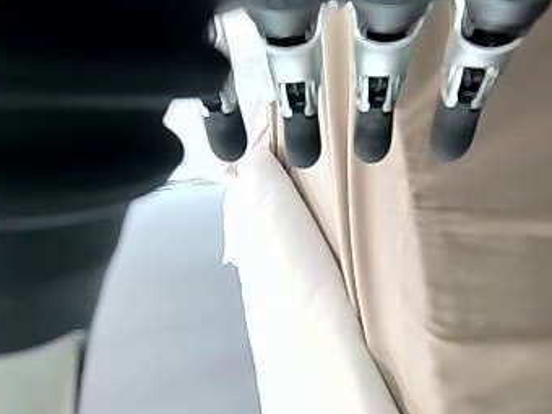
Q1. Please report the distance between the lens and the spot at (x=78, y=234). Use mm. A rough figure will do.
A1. From the viewpoint of this photo, the spot at (x=78, y=234) is 63 millimeters away.

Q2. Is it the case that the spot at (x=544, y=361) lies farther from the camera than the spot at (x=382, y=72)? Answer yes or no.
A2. Yes

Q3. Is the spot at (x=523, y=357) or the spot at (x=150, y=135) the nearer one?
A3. From the camera's viewpoint, the closer of the spot at (x=523, y=357) and the spot at (x=150, y=135) is the spot at (x=150, y=135).

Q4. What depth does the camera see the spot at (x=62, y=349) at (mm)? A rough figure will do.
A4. Relative to the camera, the spot at (x=62, y=349) sits at a depth of 67 millimeters.

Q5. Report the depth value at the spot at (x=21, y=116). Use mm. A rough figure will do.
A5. Along the camera's viewing axis, the spot at (x=21, y=116) is 56 millimeters out.

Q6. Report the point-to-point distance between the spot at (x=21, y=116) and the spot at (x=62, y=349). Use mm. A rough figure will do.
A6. The estimated distance from the spot at (x=62, y=349) to the spot at (x=21, y=116) is 30 millimeters.

